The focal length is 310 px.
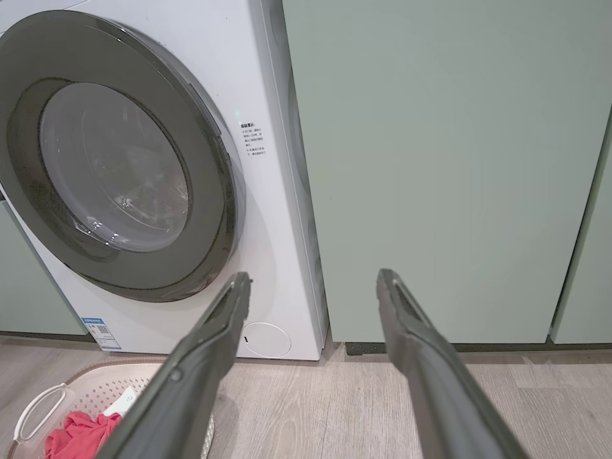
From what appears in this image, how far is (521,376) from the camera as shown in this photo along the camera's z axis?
604 mm

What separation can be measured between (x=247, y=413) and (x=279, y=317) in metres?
0.204

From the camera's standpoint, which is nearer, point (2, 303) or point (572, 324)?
point (572, 324)

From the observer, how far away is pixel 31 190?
0.575m

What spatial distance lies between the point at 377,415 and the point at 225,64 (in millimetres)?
647

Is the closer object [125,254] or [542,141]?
[542,141]

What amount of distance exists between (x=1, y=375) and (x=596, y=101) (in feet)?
4.773

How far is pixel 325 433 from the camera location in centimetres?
56.4

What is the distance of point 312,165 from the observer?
0.476 metres

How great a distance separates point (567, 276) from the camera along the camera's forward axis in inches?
19.95

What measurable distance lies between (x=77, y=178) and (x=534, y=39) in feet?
2.522

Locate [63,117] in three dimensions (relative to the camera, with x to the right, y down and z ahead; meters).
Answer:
(-0.423, -0.195, 0.536)

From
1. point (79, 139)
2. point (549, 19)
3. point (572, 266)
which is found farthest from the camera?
point (79, 139)

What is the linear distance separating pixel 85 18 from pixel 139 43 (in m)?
0.084

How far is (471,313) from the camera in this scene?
561 mm

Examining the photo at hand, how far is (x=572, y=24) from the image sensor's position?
13.60 inches

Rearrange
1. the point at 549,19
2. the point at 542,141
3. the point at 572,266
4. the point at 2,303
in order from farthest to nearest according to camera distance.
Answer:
1. the point at 2,303
2. the point at 572,266
3. the point at 542,141
4. the point at 549,19

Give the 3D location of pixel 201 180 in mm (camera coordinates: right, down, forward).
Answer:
(-160, -74, 482)

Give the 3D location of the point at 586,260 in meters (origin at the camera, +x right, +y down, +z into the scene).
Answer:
(0.452, 0.050, 0.478)

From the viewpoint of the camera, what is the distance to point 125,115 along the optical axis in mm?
508

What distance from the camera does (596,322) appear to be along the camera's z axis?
0.528 m

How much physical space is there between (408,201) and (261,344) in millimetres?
447

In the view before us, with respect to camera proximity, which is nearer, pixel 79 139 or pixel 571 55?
pixel 571 55
